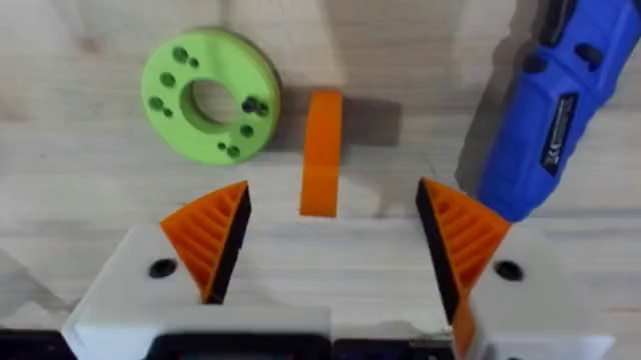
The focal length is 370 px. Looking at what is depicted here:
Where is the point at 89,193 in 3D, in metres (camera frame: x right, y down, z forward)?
(-0.195, 0.016, 0.304)

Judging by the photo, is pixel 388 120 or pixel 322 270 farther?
pixel 322 270

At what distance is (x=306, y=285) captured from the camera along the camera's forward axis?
34.5 cm

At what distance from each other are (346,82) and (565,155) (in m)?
0.142

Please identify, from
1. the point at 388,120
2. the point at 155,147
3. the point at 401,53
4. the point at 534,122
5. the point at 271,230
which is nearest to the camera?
the point at 534,122

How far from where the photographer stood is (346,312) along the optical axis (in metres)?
0.363

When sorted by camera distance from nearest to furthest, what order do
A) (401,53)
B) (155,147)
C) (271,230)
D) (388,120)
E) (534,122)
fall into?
(534,122), (401,53), (388,120), (155,147), (271,230)

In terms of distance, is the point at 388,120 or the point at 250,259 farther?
the point at 250,259

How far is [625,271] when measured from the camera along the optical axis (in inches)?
12.43

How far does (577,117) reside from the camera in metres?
0.206

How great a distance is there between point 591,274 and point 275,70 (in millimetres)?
318

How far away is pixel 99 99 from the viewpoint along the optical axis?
0.260 meters

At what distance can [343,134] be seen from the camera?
26.5 centimetres

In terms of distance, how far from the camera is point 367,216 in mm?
301

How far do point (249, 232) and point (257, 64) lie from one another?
150mm

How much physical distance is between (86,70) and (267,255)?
199 millimetres

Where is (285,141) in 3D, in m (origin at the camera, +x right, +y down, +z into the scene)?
(-0.029, -0.025, 0.270)

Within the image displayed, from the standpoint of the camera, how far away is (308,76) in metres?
0.244

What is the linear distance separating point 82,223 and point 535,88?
36.2 centimetres

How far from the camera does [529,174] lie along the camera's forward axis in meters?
0.223

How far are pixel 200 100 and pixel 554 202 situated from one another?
0.277 metres

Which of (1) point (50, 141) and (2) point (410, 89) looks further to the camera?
(1) point (50, 141)

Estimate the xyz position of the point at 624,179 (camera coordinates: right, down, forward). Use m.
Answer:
(0.223, 0.004, 0.272)
